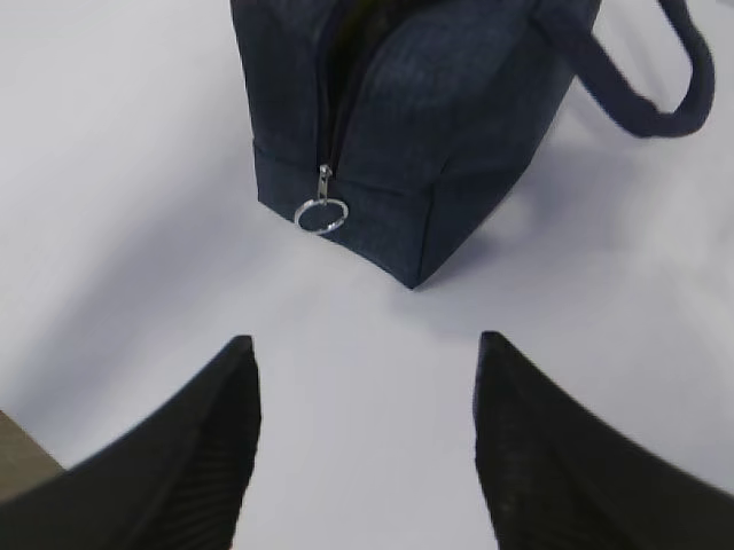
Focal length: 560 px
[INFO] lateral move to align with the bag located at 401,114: Right: 1.8 centimetres.
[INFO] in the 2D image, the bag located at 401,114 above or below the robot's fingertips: Above.
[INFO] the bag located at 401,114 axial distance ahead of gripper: 12.7 centimetres.
